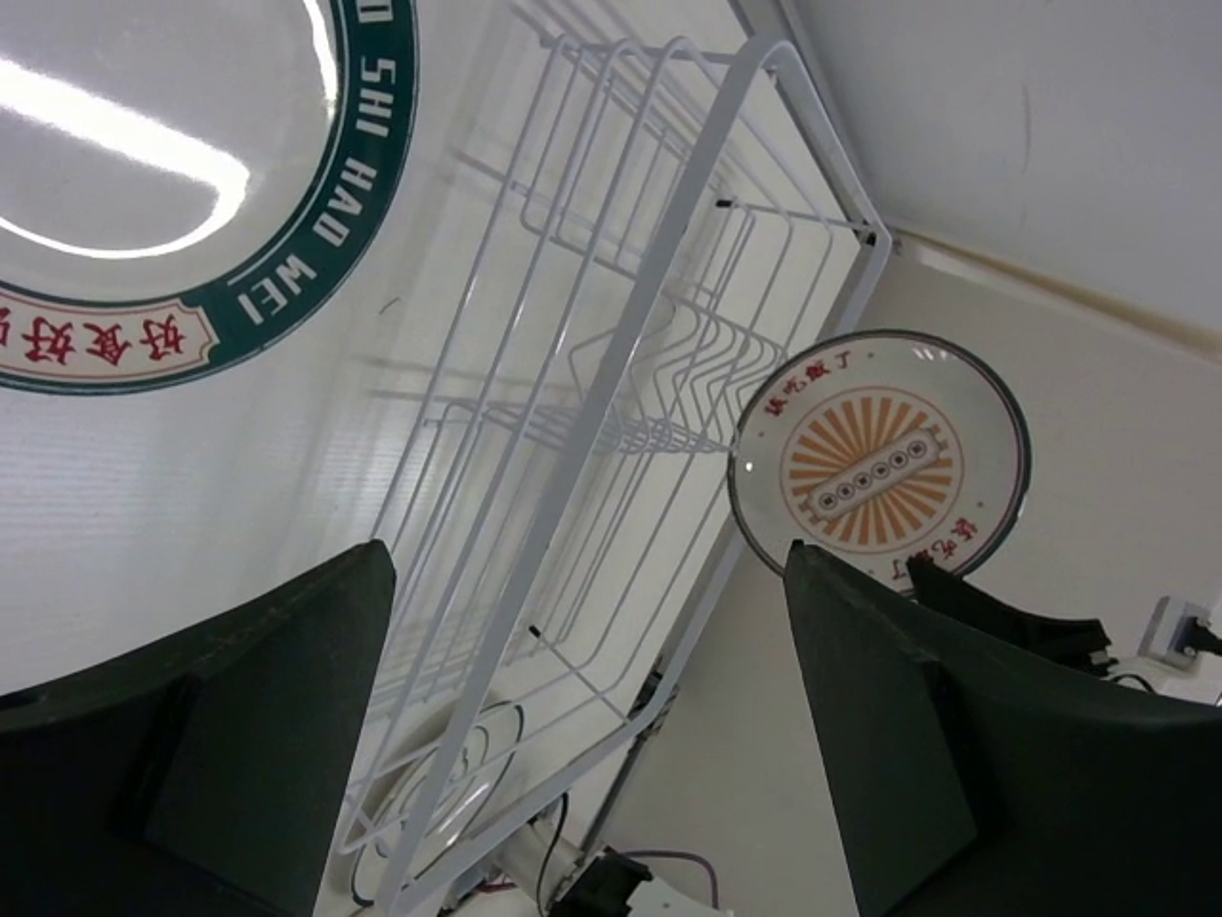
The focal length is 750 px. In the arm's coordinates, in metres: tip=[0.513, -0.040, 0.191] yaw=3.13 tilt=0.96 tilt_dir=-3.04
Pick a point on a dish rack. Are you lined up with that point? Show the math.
Dish rack: pixel (659, 249)
Spot straight below the gripper: (117, 289)
Offset right in the image ≈ 0.131 m
Offset up in the image ≈ -0.013 m, ignoring height (the point only appears above the landing spot because of the viewpoint)
Image right, in the arm's axes = (cos(yaw), sin(yaw)) = (cos(3.13), sin(3.13)) = (-1.000, 0.012)
Image up, in the arm's axes = (-sin(yaw), cos(yaw)) = (-0.012, -1.000)
Move = offset right * image right + offset up * image up = 0.131 * (-1.000, 0.012) + (-0.013) * (-0.012, -1.000) = (-0.131, 0.015) m
Goal = tip + move = (0.513, -0.040) + (-0.131, 0.015) = (0.382, -0.025) m
Distance to move = sqrt((-0.131)^2 + 0.015^2) = 0.132 m
Lined up (within 0.02 m)? 0.132 >= 0.02, so no
